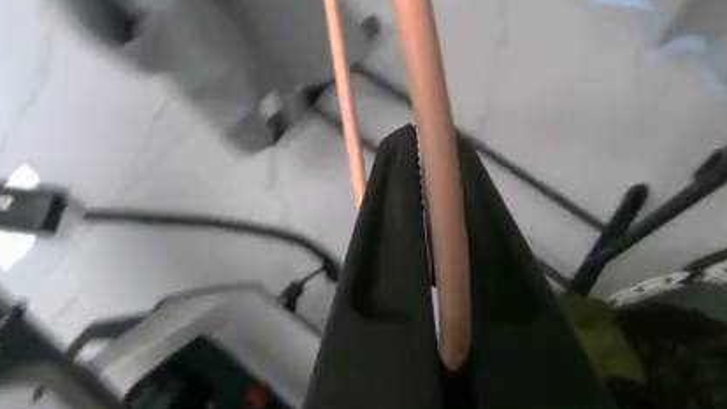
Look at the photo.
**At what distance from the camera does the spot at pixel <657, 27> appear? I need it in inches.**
49.7 in, roughly.

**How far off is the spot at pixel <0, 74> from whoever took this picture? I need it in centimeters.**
Somewhere near 133.5 cm.

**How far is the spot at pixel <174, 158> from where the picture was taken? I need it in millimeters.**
1272 mm.

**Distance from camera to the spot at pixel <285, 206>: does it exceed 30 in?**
Yes.

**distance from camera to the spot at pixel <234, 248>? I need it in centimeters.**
Somewhere near 118.9 cm.

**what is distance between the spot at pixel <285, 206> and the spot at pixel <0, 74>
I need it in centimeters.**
~77.2 cm

